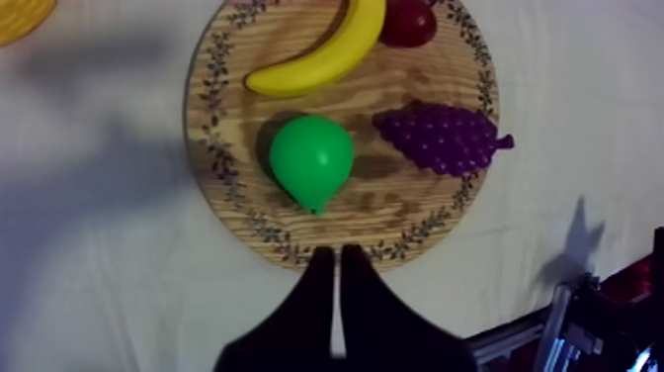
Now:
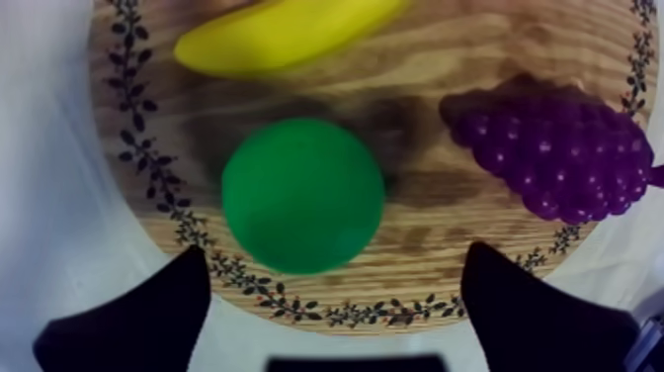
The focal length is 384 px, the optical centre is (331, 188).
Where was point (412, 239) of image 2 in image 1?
[364, 201]
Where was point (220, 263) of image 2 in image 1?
[251, 217]
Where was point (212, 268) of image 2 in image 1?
[246, 221]
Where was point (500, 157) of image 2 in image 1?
[408, 137]
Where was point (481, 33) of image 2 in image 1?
[391, 79]
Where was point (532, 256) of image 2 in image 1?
[440, 212]
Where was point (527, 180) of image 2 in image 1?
[424, 147]
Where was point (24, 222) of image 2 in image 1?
[98, 197]
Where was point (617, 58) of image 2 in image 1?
[469, 87]
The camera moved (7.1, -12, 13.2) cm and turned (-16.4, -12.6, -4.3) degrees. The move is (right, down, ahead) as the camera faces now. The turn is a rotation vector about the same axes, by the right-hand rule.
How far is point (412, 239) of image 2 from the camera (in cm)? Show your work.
Match in image 1: (364, 201)
Lens distortion: small
With the camera's turn undone = (364, 201) rotated by (16.4, 12.6, 4.3) degrees = (458, 93)
Parallax in y = 93 - 239 = -146 px
Pixels from centre = 93 - 188 = -95 px
Depth = (focal length × move down - pixels from centre × move ahead) / parallax = (384 × (-12) - (-95) × 13.2) / (-146) = (-4608 - (-1254)) / (-146) = -3354 / (-146) = 23.0 cm
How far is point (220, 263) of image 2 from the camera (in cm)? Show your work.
Match in image 1: (251, 217)
Lens distortion: small
With the camera's turn undone = (251, 217) rotated by (16.4, 12.6, 4.3) degrees = (339, 103)
Parallax in y = 103 - 263 = -160 px
Pixels from centre = 103 - 188 = -85 px
Depth = (focal length × move down - pixels from centre × move ahead) / parallax = (384 × (-12) - (-85) × 13.2) / (-160) = (-4608 - (-1122)) / (-160) = -3486 / (-160) = 21.8 cm
